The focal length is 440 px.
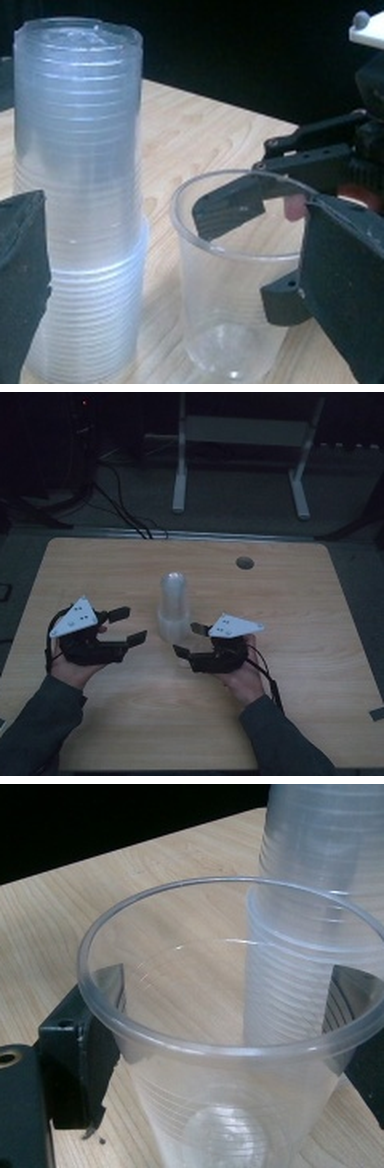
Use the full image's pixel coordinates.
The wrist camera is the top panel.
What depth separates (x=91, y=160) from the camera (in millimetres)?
174

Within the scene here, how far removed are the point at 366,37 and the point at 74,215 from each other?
0.474ft

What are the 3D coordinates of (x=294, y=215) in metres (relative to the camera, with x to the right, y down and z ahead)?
(0.050, 0.012, 0.228)

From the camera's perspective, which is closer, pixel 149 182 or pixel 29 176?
pixel 29 176

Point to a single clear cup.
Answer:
(229, 272)

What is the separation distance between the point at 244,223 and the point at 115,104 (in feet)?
0.325

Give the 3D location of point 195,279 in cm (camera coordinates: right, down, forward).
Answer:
(0.1, 3.8, 19.4)

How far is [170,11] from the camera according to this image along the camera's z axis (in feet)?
3.598

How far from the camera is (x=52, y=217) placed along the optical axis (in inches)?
7.13

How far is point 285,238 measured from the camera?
0.749 ft

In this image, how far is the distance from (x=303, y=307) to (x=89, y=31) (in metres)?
0.137

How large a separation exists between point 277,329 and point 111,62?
133 millimetres

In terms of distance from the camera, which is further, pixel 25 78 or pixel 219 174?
pixel 219 174

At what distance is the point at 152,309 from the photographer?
0.979 ft

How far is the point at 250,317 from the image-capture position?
0.634 feet

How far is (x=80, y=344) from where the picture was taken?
215 mm

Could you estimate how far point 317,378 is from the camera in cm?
27.2

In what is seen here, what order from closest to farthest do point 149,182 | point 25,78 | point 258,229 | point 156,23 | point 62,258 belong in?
point 25,78
point 62,258
point 258,229
point 149,182
point 156,23
